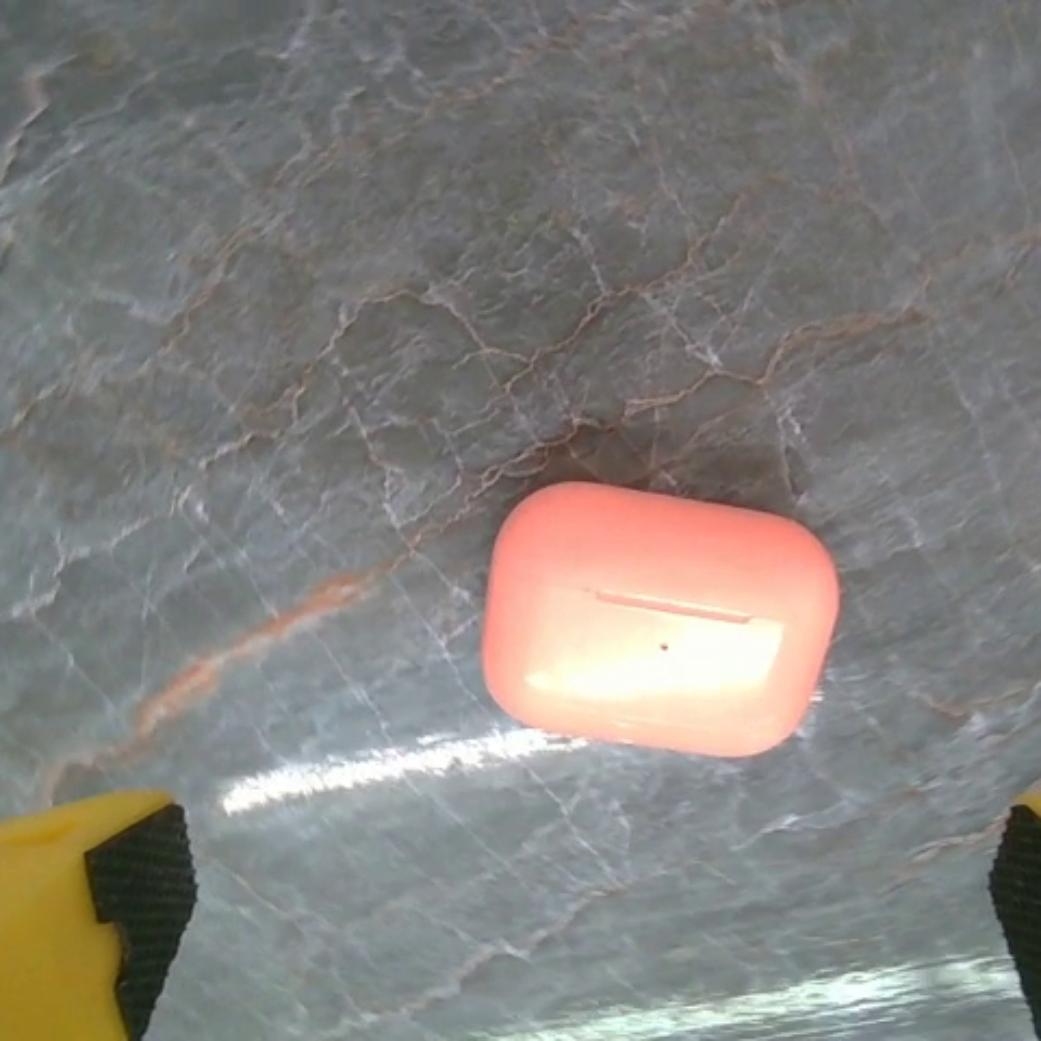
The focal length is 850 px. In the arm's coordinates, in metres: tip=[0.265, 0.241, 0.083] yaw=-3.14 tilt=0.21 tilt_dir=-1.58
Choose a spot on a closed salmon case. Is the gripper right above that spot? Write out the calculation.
Closed salmon case: pixel (660, 619)
Spot straight below the gripper: (592, 656)
Gap right in the image ~ 0.011 m
Gap up in the image ~ 0.007 m
Image right, in the arm's axes = (cos(yaw), sin(yaw)) = (cos(-3.14), sin(-3.14)) = (-1.000, -0.002)
Image up, in the arm's axes = (-sin(yaw), cos(yaw)) = (0.002, -1.000)
Move = gap right * image right + gap up * image up = 0.011 * (-1.000, -0.002) + 0.007 * (0.002, -1.000) = (-0.011, -0.007) m
Goal = tip + move = (0.265, 0.241) + (-0.011, -0.007) = (0.254, 0.234) m
Distance to move = sqrt((-0.011)**2 + (-0.007)**2) = 0.013 m
Lined up (within 0.02 m)? 0.013 < 0.02, so yes
